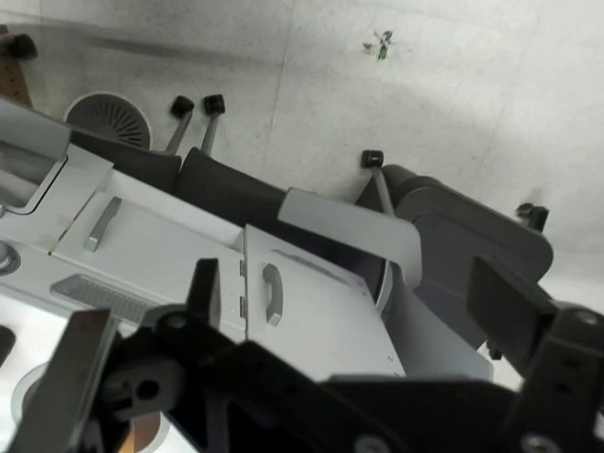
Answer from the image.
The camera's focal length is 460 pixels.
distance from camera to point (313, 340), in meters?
Looks like 0.621m.

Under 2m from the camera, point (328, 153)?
yes

